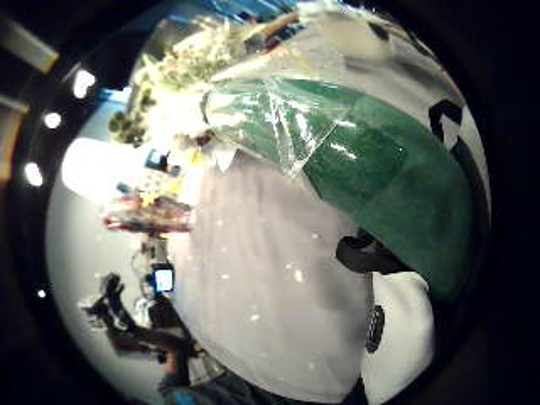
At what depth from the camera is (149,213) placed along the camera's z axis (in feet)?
0.751

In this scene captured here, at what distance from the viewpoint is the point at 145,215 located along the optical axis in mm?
223

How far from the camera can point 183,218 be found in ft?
0.977

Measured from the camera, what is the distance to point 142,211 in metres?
0.216

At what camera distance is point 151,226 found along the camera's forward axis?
23.8cm

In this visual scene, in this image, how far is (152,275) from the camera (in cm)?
40.5

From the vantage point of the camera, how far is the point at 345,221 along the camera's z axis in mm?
77

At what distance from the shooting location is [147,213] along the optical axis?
22.6cm

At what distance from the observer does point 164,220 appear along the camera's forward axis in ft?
0.850
